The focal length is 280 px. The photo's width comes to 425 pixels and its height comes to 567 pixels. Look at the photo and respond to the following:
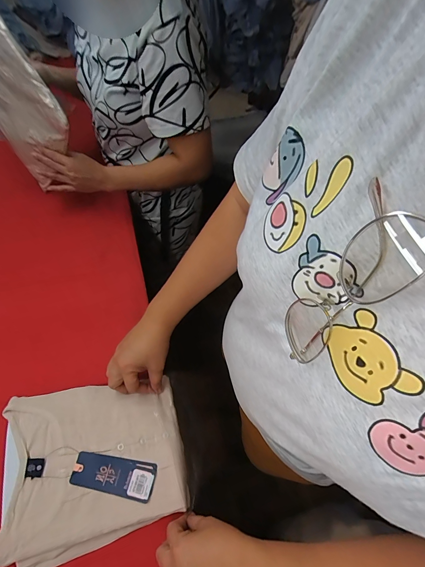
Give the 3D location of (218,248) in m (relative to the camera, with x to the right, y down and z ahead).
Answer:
(0.007, -0.044, 0.418)

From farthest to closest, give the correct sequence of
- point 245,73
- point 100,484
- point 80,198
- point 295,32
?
1. point 245,73
2. point 295,32
3. point 80,198
4. point 100,484

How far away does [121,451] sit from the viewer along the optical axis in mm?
392

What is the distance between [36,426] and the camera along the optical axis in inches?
15.80

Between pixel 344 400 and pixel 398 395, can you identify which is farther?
pixel 344 400

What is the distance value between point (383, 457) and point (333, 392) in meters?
0.048

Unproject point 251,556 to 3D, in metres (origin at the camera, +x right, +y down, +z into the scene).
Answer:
(0.043, 0.307, 0.269)

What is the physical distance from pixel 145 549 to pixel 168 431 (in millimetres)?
161

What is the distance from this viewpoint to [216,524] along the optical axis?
0.308 metres

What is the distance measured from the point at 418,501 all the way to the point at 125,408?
1.314ft

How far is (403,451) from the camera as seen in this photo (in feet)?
0.527

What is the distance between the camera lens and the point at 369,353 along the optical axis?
182 millimetres

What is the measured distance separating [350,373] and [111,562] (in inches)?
16.99

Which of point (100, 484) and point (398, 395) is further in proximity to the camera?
point (100, 484)

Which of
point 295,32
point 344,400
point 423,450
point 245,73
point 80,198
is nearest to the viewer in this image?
point 423,450

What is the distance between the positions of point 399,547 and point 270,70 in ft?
5.520

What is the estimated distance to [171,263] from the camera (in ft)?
3.635

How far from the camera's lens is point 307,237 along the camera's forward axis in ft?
0.685

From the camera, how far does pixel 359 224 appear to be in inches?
7.23

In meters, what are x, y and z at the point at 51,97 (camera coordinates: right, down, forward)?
(-0.303, -0.334, 0.562)

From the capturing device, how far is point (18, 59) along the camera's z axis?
54.9 centimetres

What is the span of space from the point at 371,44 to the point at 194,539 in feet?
1.545

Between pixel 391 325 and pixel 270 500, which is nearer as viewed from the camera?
pixel 391 325
